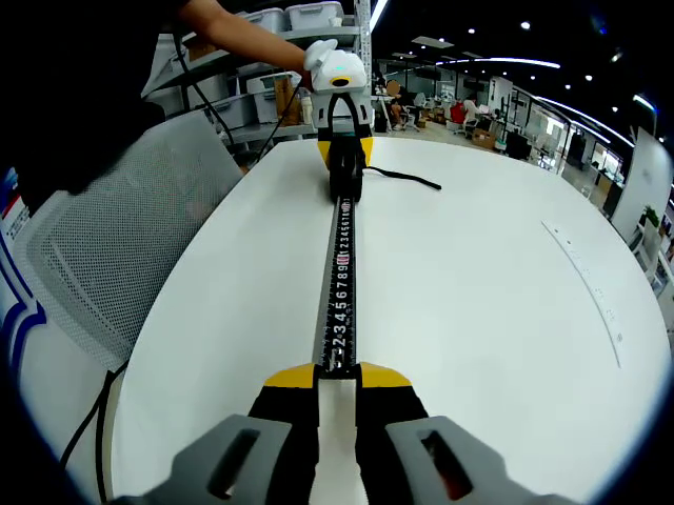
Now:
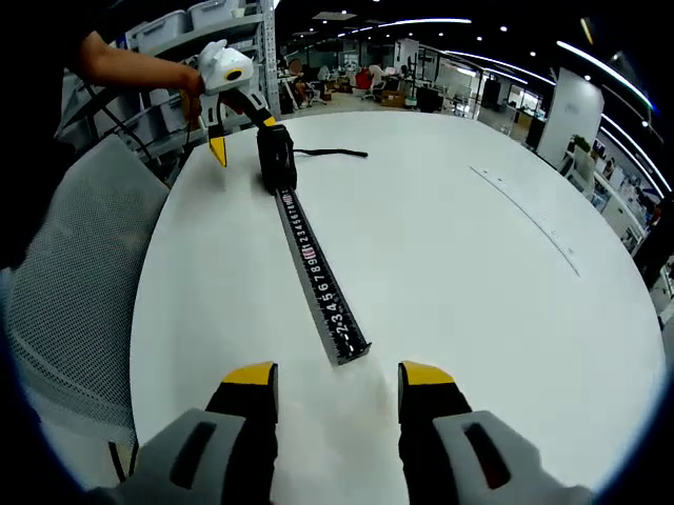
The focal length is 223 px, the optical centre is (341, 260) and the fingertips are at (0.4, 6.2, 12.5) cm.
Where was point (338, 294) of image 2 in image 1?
[352, 305]
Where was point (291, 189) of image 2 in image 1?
[352, 200]
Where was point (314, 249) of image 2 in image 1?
[349, 257]
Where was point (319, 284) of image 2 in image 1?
[339, 291]
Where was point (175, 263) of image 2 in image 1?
[225, 242]
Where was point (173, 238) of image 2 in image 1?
[232, 219]
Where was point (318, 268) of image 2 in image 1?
[345, 276]
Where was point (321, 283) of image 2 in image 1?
[341, 291]
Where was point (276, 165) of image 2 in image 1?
[341, 172]
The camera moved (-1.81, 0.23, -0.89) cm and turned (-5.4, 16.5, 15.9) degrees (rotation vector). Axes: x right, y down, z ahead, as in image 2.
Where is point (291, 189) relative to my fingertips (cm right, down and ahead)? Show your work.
Same point in image 1: (352, 200)
Lens distortion: too large to triangulate
Estimated depth ≈ 27.1 cm
Right of the camera ≈ -6.5 cm
Down from the camera ≈ -9.1 cm
From the fingertips = (right, down, depth) - fingertips = (-6.5, -9.1, 27.1) - (0.4, 6.2, 12.5) = (-6.9, -15.3, 14.6) cm
Would the fingertips close on that exact spot? no
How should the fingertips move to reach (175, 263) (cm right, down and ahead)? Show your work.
Same point in image 1: (225, 242)
Lens distortion: too large to triangulate
Estimated depth ≈ 20.7 cm
Right of the camera ≈ -19.3 cm
Down from the camera ≈ 0.4 cm
From the fingertips = (right, down, depth) - fingertips = (-19.3, 0.4, 20.7) - (0.4, 6.2, 12.5) = (-19.7, -5.8, 8.2) cm
Would the fingertips close on that exact spot? no
